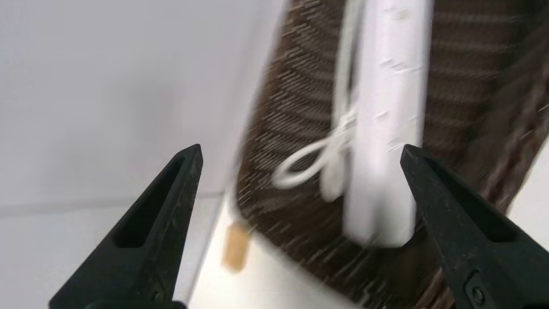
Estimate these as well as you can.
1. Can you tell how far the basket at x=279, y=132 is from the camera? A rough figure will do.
around 0.32 metres
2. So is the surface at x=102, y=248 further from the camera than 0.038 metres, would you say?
yes
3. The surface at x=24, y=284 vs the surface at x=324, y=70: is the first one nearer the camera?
no
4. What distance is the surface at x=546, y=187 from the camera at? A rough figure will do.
around 0.24 metres
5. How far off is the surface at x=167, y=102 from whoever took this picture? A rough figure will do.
around 0.39 metres
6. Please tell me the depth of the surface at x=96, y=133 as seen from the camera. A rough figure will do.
around 0.38 metres
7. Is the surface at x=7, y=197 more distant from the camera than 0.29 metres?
yes
